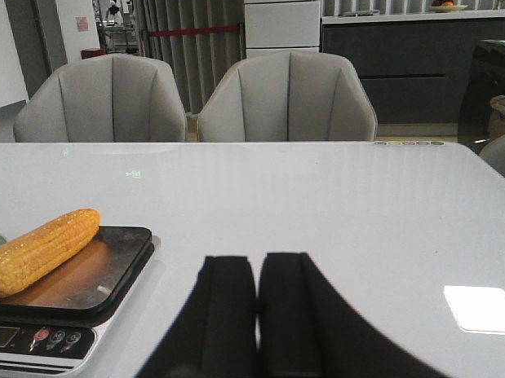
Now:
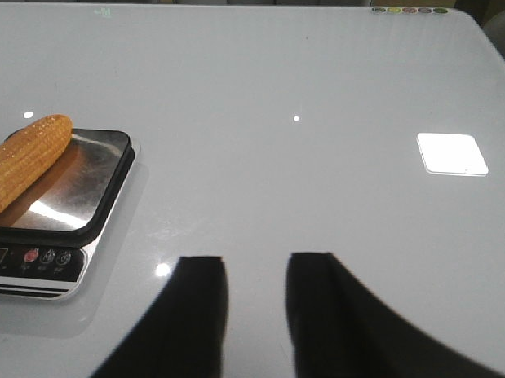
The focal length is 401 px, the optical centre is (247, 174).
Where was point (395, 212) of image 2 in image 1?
[417, 303]
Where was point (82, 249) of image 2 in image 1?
[93, 329]
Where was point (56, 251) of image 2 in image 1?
[67, 330]
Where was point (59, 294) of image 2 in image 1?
[63, 371]
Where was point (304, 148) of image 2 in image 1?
[319, 247]
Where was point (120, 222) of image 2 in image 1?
[133, 311]
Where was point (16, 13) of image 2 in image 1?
[62, 151]
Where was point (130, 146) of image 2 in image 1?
[151, 241]
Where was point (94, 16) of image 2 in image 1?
[129, 152]
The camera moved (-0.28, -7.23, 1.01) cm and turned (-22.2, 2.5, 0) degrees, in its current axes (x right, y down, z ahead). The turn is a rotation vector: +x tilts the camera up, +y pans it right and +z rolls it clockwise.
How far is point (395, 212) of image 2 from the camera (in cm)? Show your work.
In image 1: (417, 303)
Lens distortion: small
Without the rotation = (417, 303) rotated by (22.2, -2.5, 0) degrees = (390, 143)
Shift in y = 143 - 212 = -69 px
Pixels from centre = 143 - 174 = -31 px
Depth = (focal length * move down - pixels from centre * move ahead) / shift = (401 * (-7.23) - (-31) * 1.01) / (-69) = (-2899.23 - (-31.31)) / (-69) = -2867.92 / (-69) = 41.6 cm
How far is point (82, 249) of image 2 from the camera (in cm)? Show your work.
In image 1: (93, 329)
Lens distortion: small
Without the rotation = (93, 329) rotated by (22.2, -2.5, 0) degrees = (84, 168)
Shift in y = 168 - 249 = -81 px
Pixels from centre = 168 - 174 = -6 px
Depth = (focal length * move down - pixels from centre * move ahead) / shift = (401 * (-7.23) - (-6) * 1.01) / (-81) = (-2899.23 - (-6.06)) / (-81) = -2893.17 / (-81) = 35.7 cm
